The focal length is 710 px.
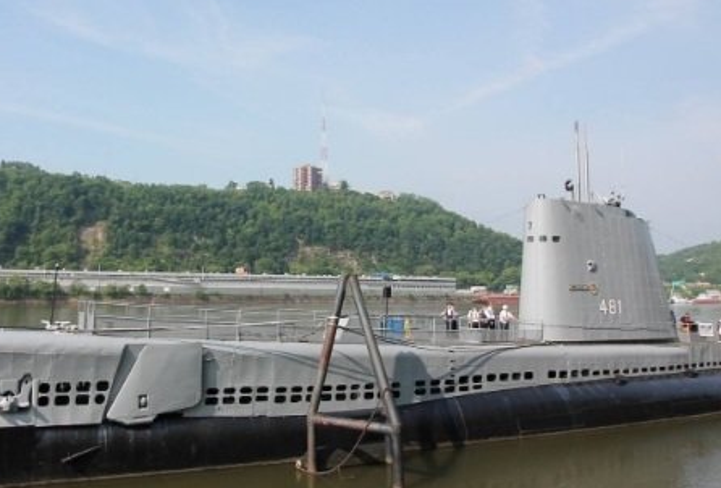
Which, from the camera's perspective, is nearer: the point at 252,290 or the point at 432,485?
the point at 432,485

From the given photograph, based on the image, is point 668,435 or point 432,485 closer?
point 432,485

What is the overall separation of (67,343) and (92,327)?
1452mm

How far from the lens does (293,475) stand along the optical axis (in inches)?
535

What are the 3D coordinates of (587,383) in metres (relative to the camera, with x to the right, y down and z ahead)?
(6.00, 3.77, 20.40)

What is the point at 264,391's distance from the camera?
14.2 meters

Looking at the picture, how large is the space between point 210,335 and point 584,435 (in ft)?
34.6

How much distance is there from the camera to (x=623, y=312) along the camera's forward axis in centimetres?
2222

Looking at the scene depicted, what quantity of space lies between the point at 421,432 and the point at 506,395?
3.22 meters

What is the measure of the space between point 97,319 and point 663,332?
57.7 ft

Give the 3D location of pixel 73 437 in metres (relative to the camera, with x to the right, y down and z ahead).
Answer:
(-4.94, 3.34, 11.78)

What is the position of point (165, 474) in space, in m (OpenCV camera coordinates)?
(-3.58, 4.23, 12.78)

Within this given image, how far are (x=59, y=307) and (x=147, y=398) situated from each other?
162 ft

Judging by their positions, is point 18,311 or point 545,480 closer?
point 545,480

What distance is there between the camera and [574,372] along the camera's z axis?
66.5ft

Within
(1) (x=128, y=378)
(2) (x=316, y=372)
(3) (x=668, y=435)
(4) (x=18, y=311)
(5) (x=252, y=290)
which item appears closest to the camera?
(1) (x=128, y=378)

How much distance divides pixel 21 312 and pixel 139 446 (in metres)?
42.5

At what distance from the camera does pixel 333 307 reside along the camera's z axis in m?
14.2

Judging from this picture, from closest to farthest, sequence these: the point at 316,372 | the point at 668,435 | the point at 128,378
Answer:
1. the point at 128,378
2. the point at 316,372
3. the point at 668,435

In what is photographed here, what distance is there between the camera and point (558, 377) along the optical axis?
65.1 feet

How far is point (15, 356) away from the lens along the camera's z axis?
11219mm

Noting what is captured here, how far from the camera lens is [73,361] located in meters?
11.8

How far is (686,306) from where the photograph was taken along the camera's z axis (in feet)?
129
